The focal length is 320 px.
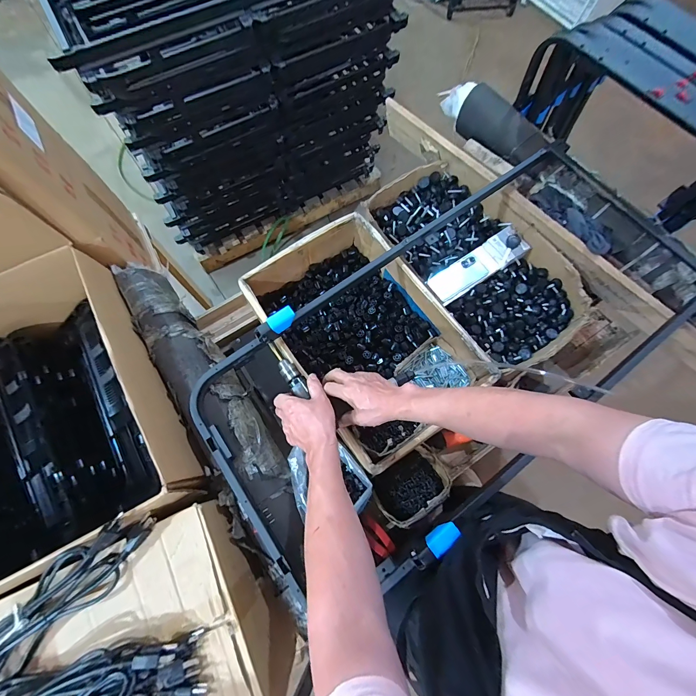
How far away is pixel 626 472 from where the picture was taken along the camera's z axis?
0.303 meters

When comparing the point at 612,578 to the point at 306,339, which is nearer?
the point at 612,578

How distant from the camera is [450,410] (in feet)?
1.596

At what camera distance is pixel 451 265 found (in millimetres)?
918

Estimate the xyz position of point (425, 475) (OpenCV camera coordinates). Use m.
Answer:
(0.184, 0.303, 0.766)

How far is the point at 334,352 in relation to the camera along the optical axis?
805 millimetres

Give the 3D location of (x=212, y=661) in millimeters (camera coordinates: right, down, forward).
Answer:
(-203, 470, 484)

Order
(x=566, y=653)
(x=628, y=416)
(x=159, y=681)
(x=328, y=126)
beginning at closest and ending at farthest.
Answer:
(x=566, y=653), (x=628, y=416), (x=159, y=681), (x=328, y=126)

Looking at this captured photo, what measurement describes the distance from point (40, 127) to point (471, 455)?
1192mm

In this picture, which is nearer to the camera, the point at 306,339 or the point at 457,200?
the point at 306,339

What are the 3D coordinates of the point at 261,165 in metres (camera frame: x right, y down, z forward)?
(-0.379, -0.799, 1.414)

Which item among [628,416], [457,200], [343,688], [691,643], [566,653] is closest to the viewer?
[691,643]

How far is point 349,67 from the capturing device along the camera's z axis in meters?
1.441

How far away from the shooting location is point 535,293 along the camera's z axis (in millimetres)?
859

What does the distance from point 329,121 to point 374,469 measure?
6.020 ft

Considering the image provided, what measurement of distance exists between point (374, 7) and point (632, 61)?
98.9 centimetres

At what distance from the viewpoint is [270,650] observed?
0.523 metres

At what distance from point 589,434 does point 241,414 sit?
0.557 m

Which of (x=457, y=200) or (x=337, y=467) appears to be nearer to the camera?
(x=337, y=467)

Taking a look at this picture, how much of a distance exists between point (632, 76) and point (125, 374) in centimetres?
120.6

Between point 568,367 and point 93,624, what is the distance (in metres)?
1.174

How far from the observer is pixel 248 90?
1.129 meters

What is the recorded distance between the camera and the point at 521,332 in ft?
2.708
